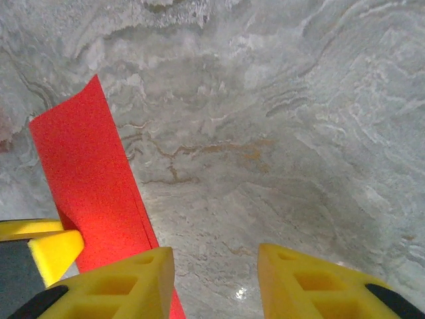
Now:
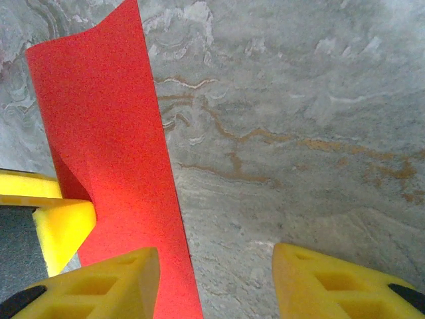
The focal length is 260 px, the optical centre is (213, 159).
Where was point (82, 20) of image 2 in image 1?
[66, 94]
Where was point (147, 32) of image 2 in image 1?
[108, 96]
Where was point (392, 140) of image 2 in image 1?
[244, 137]
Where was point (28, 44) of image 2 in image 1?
[31, 117]
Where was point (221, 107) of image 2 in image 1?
[158, 137]
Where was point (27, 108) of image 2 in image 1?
[33, 166]
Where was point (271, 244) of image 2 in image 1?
[205, 224]
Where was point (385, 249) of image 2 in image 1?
[260, 206]
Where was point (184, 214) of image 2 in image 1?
[151, 219]
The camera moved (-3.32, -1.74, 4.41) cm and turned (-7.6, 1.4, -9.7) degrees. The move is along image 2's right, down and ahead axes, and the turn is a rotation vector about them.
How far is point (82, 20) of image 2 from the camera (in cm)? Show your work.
In image 1: (66, 94)
Lens distortion: small
Corrected for the turn = (66, 94) rotated by (7.6, -1.4, 9.7) degrees = (67, 28)
Disparity in x = 67 - 82 = -15 px
Pixels from centre = 67 - 213 = -146 px
Depth = (focal length · move right - pixels from centre · move ahead) / disparity = (260 · (-3.32) - (-146) · 4.41) / (-15) = (-863.2 - (-643.86)) / (-15) = -219.34 / (-15) = 14.6 cm
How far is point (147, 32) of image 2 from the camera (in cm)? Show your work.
In image 1: (108, 96)
Lens distortion: small
Corrected for the turn = (108, 96) rotated by (7.6, -1.4, 9.7) degrees = (111, 39)
Disparity in x = 111 - 147 = -36 px
Pixels from centre = 111 - 213 = -102 px
Depth = (focal length · move right - pixels from centre · move ahead) / disparity = (260 · (-3.32) - (-102) · 4.41) / (-36) = (-863.2 - (-449.82)) / (-36) = -413.38 / (-36) = 11.5 cm
